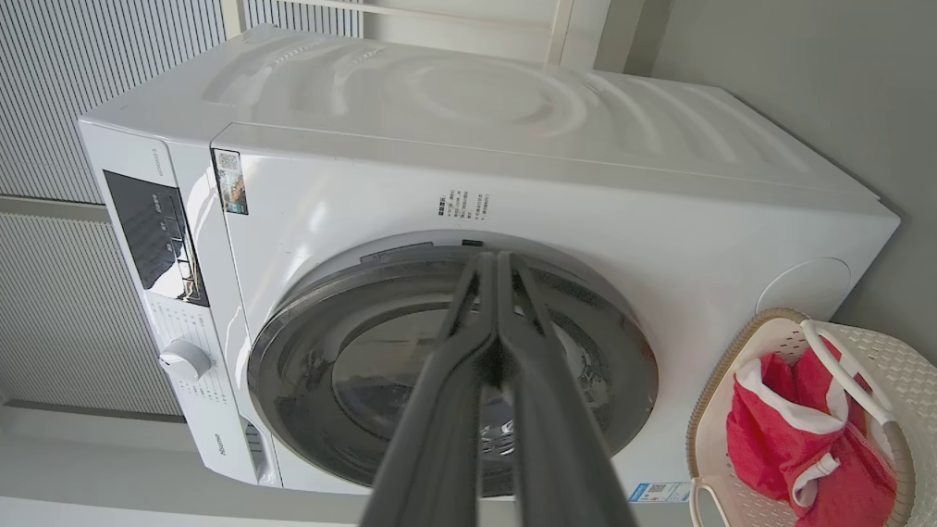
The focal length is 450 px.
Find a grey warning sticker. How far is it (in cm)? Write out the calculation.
Location: (229, 176)
Opposite edges: (225, 150), (236, 213)
Size in the image = sqrt((236 - 225)^2 + (213 - 150)^2) = 64 px
Actual size: about 6.4 cm
Distance from the camera = focal length * actual size / size in the image = 450 * 6.4 / 64 = 45.0 cm
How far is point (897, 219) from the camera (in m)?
0.476
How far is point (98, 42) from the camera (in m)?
1.315
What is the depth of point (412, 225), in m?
0.464
